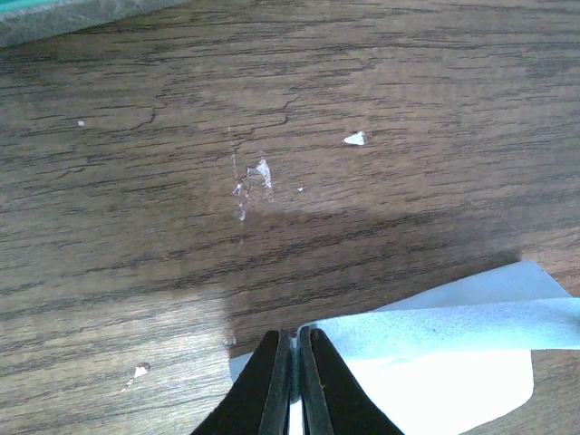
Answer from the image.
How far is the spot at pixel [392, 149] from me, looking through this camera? Approx. 13.8 centimeters.
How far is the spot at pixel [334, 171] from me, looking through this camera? Approx. 13.4 centimeters.
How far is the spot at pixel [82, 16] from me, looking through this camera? Approx. 10.1 centimeters.
